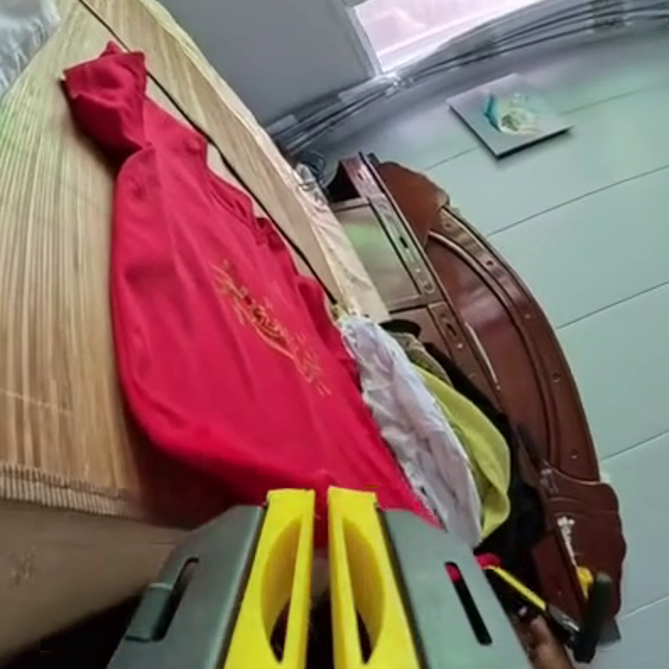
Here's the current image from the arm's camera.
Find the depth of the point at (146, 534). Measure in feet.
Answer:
0.7 feet
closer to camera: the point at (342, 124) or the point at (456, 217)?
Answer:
the point at (456, 217)
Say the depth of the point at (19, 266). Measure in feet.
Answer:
0.7 feet
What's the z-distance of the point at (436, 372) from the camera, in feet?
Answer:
3.8 feet
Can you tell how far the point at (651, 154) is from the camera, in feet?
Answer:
6.8 feet
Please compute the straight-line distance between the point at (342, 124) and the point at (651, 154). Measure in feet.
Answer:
5.2 feet
